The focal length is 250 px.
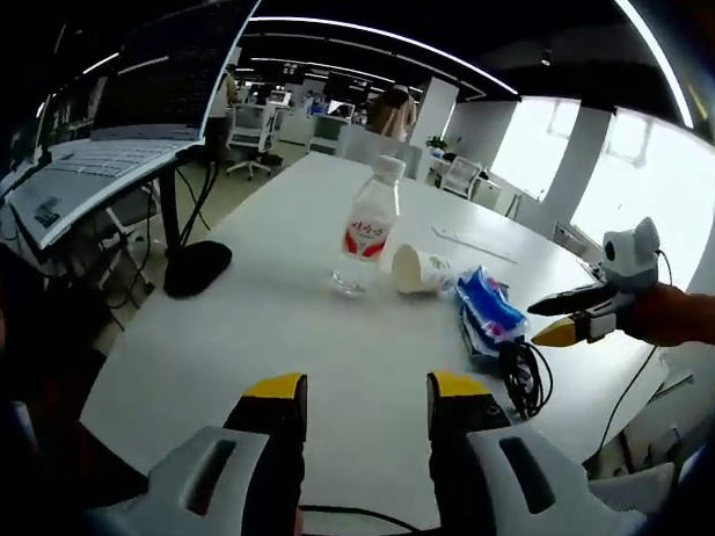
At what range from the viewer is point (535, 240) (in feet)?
3.26

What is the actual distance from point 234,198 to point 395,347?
230.0cm

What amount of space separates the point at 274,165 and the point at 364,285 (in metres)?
3.28

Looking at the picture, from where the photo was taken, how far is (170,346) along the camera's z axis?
0.18 metres

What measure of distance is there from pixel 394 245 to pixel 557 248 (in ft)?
4.32

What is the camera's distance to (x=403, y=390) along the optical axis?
22.1cm

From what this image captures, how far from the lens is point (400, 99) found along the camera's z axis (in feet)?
7.30

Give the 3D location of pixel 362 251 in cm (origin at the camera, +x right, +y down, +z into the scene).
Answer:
(0.5, -1.9, 27.5)

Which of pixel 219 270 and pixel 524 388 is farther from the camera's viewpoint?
pixel 219 270

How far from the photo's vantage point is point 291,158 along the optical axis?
3528 millimetres

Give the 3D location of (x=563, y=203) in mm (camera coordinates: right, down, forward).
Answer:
(2621, -829, 2214)

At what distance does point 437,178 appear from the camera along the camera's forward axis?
11.206 feet

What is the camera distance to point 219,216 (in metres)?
1.76

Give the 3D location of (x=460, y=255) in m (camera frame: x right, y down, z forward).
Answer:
(0.236, -0.028, 0.527)

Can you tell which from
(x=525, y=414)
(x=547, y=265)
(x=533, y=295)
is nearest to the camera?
(x=525, y=414)

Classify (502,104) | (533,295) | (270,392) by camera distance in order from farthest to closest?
(502,104) > (533,295) > (270,392)

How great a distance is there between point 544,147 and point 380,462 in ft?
14.08

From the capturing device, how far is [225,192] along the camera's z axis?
2.14m

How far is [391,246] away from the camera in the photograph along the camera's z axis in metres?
0.46

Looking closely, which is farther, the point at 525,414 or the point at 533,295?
the point at 533,295

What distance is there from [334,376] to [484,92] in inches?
249.50

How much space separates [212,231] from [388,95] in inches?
108.29

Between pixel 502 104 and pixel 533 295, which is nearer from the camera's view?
pixel 533 295
